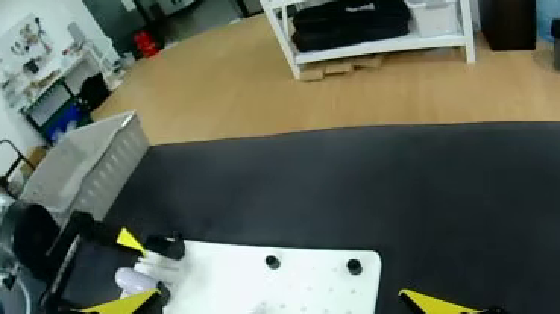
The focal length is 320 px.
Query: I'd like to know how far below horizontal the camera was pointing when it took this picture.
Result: 39 deg.
